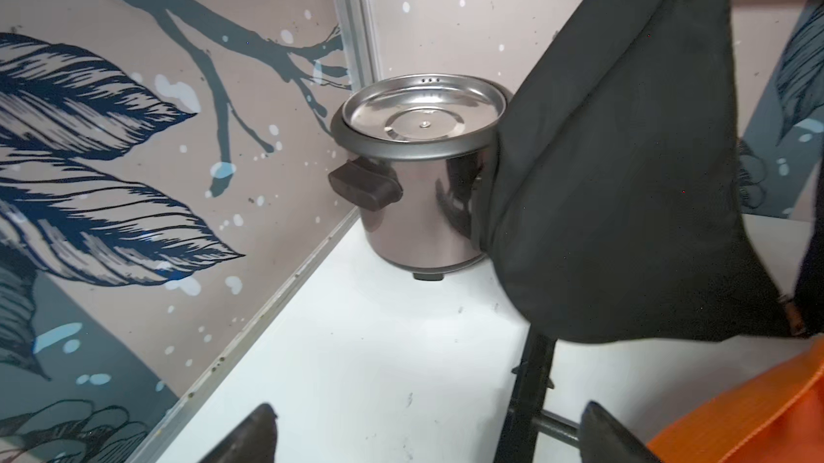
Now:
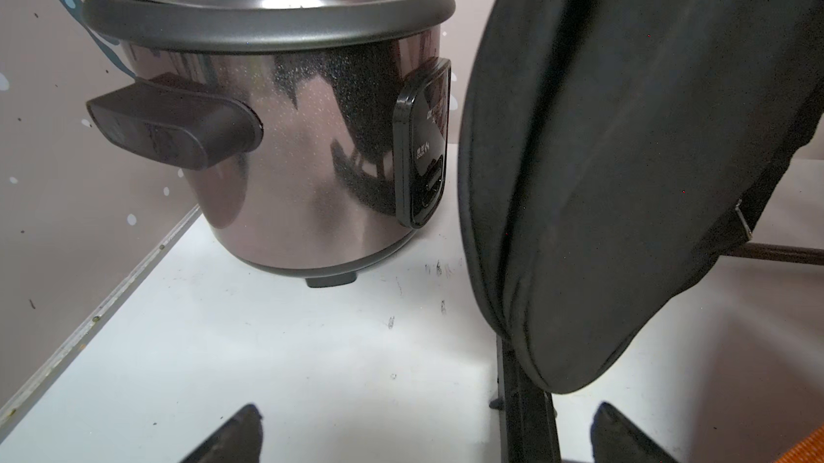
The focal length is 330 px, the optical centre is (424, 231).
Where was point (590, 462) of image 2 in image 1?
[567, 418]
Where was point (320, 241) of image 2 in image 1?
[426, 252]
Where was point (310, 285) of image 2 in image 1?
[415, 277]
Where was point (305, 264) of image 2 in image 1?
[415, 264]
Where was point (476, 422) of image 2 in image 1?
[500, 378]
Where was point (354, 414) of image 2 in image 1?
[430, 354]
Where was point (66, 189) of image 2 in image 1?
[294, 200]
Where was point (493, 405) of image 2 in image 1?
[513, 371]
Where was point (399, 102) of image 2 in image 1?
[477, 179]
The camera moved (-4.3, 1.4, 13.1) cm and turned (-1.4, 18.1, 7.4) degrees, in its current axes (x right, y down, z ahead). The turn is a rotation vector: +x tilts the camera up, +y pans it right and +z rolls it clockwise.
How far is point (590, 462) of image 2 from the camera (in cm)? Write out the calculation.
Same point in image 1: (567, 418)
Lens distortion: small, but non-square pixels can throw off triangulation
Depth ≈ 17.5 cm
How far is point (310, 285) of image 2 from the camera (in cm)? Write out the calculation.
Same point in image 1: (415, 277)
Lens distortion: small
Without the rotation = (415, 277) rotated by (1.4, -18.1, -7.4) degrees = (313, 279)
Disparity in y = 279 - 285 = -6 px, too small to triangulate
Depth ≈ 25.9 cm
